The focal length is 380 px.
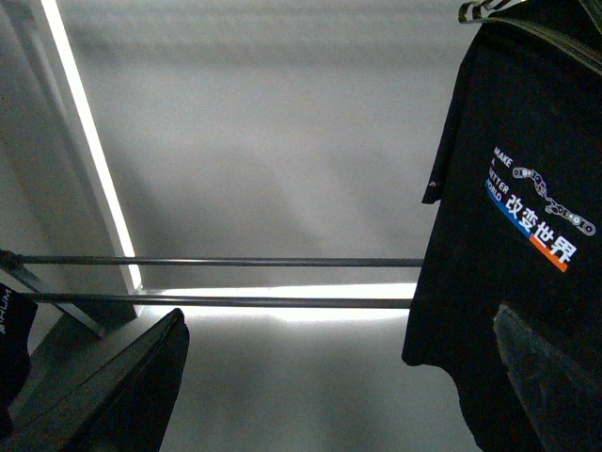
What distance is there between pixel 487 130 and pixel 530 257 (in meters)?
0.212

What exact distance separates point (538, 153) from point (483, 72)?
0.537ft

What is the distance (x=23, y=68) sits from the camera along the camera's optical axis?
1193 mm

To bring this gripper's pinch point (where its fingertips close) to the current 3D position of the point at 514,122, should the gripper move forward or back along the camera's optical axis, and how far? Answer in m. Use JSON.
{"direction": "forward", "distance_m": 0.441}

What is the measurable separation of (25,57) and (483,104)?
1.350 metres

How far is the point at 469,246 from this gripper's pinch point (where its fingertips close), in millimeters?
674

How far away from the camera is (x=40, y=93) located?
4.045 feet

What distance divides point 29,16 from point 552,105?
140.3cm

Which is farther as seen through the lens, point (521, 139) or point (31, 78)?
point (31, 78)

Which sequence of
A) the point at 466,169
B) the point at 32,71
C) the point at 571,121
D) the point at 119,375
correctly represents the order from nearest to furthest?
the point at 119,375
the point at 571,121
the point at 466,169
the point at 32,71

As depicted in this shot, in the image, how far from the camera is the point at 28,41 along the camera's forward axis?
1.157m

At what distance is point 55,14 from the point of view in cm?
115.0

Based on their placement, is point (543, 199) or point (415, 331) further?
point (415, 331)

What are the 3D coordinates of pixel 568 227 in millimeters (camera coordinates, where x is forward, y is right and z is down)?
(464, 334, -4)

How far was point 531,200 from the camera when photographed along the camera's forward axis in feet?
1.720

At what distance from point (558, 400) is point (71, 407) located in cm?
9.6

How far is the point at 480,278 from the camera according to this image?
0.670m

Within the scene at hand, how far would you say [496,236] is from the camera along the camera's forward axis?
2.012ft

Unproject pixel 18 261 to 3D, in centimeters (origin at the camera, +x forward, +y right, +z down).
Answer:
(109.0, -83.3, 9.0)

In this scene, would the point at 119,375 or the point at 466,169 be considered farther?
the point at 466,169

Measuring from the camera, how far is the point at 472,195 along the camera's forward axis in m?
0.661

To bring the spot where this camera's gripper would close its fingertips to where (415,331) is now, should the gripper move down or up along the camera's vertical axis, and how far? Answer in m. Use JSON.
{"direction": "down", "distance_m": 0.215}

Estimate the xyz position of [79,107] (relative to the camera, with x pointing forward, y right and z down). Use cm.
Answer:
(125.3, -75.0, -41.5)

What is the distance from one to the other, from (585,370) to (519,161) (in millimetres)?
556

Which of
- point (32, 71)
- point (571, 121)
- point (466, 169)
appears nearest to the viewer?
point (571, 121)

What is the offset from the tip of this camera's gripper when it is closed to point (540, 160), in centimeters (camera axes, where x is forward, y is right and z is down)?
(40.2, 31.5, -11.7)

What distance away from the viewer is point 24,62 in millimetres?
1185
